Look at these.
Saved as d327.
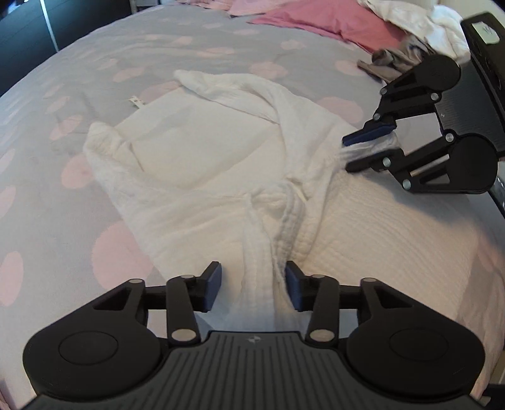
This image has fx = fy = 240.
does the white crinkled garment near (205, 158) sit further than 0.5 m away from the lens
no
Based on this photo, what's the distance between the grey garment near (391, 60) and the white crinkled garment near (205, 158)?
0.437 m
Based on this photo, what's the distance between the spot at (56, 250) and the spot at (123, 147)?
0.144 m
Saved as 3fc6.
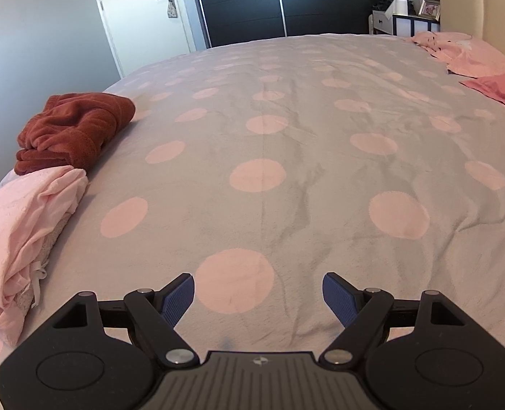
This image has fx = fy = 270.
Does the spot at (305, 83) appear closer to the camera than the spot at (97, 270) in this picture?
no
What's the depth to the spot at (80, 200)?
0.365 m
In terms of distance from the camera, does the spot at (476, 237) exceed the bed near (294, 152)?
no
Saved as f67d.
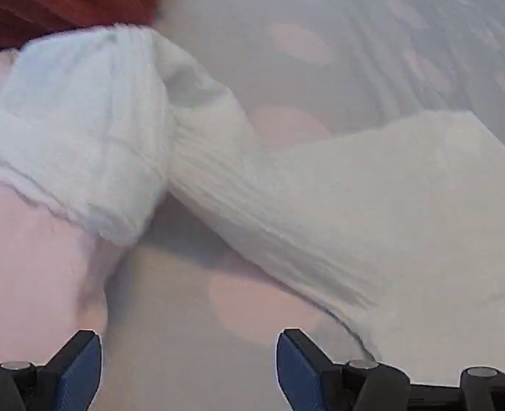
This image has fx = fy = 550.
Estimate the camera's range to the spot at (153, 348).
0.276 m
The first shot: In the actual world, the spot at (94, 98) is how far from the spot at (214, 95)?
0.257 m
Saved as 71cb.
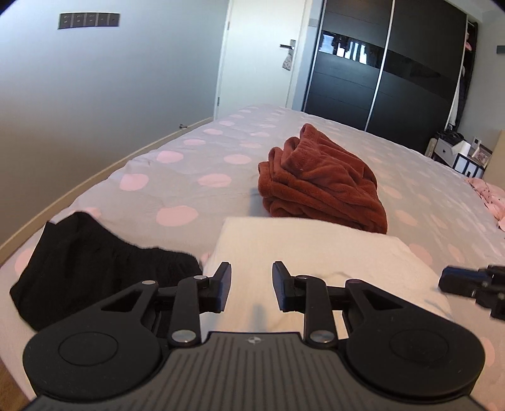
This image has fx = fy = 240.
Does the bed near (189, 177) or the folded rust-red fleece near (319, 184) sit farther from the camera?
the bed
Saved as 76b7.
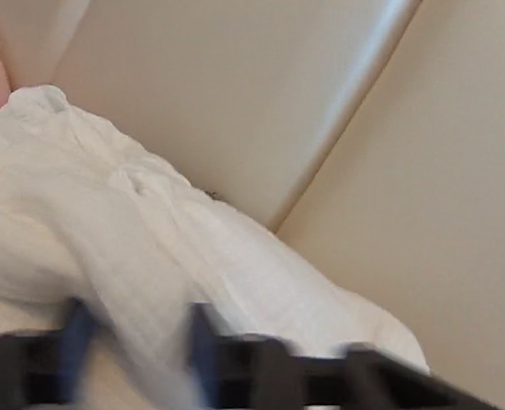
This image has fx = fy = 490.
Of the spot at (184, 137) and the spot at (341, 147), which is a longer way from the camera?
the spot at (184, 137)
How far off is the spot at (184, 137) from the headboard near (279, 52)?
0.132 m
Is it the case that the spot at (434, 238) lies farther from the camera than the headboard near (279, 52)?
no
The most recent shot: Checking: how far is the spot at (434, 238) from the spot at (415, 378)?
0.271 m
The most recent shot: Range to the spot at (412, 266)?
0.342 m
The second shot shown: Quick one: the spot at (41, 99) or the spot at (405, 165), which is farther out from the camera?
the spot at (41, 99)
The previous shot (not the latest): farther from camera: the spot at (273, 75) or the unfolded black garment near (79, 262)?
the spot at (273, 75)
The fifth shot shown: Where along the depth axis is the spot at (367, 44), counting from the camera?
0.365 m
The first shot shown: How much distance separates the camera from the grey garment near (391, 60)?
0.356 m
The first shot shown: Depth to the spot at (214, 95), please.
0.302 m
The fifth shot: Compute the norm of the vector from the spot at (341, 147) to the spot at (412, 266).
0.110 m
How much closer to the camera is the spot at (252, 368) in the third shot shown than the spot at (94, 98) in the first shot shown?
0.046 m
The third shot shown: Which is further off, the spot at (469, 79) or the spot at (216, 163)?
the spot at (469, 79)
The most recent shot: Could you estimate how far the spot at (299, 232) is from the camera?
0.403 m
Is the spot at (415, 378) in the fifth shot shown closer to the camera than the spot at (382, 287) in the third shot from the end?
yes
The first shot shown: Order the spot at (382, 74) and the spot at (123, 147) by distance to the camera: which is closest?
the spot at (123, 147)
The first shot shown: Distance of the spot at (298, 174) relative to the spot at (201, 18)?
0.789 m
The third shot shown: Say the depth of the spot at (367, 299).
0.343 m
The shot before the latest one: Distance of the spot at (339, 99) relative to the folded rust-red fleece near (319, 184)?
2.212 m
